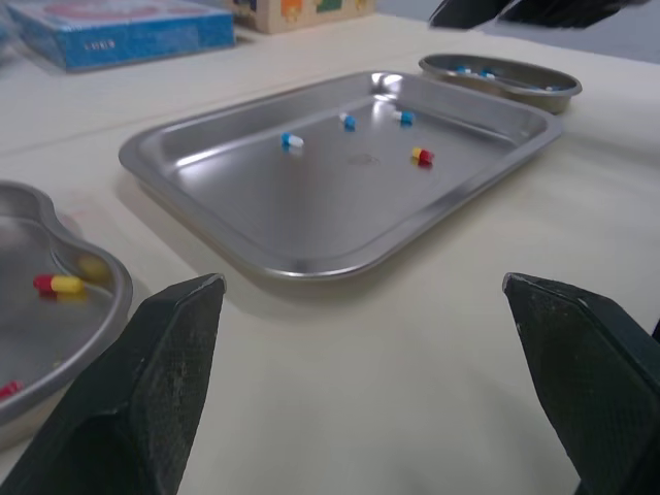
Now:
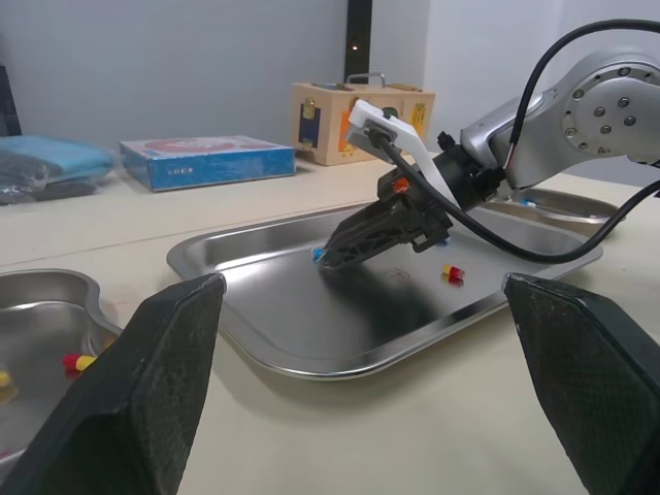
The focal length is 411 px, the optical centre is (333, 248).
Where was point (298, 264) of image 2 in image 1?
[266, 153]
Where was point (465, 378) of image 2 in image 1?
[448, 264]
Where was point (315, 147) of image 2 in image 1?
[253, 11]
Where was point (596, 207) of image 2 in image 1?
[552, 78]
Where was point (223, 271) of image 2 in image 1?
[185, 169]
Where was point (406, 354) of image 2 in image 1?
[396, 246]
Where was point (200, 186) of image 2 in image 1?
[127, 63]
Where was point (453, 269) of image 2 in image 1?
[422, 153]
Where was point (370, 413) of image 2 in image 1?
[367, 304]
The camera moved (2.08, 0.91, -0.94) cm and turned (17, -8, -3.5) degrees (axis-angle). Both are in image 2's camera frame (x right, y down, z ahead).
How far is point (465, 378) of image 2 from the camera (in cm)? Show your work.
Match in image 1: (448, 264)
Lens distortion: small
Corrected for the turn = (448, 264) rotated by (-17, 8, 3.5) degrees = (517, 406)
Disparity in x = 517 - 465 = 52 px
Pixels from centre = 517 - 333 = 184 px
Depth = (focal length * move right - pixels from centre * move ahead) / disparity = (411 * 2.08 - 184 * (-0.94)) / 52 = (854.88 - (-172.96)) / 52 = 1027.84 / 52 = 19.8 cm
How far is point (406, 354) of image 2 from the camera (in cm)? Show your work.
Match in image 1: (396, 246)
Lens distortion: small
Corrected for the turn = (396, 246) rotated by (-17, 8, 3.5) degrees = (457, 380)
Disparity in x = 457 - 406 = 51 px
Pixels from centre = 457 - 333 = 124 px
Depth = (focal length * move right - pixels from centre * move ahead) / disparity = (411 * 2.08 - 124 * (-0.94)) / 51 = (854.88 - (-116.56)) / 51 = 971.44 / 51 = 19.0 cm
